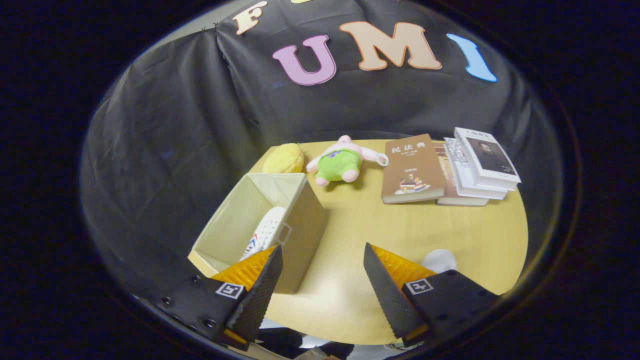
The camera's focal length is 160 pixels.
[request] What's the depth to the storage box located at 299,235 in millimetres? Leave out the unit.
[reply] 303
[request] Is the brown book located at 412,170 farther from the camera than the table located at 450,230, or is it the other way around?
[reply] brown book
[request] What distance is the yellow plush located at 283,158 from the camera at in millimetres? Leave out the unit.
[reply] 566
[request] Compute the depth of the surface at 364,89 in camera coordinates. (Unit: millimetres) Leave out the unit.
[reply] 587
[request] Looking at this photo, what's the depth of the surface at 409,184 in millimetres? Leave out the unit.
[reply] 363
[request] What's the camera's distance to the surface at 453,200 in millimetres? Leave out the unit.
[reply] 317
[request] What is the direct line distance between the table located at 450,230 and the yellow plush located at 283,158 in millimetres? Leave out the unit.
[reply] 572
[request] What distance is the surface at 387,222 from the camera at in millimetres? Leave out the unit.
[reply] 368
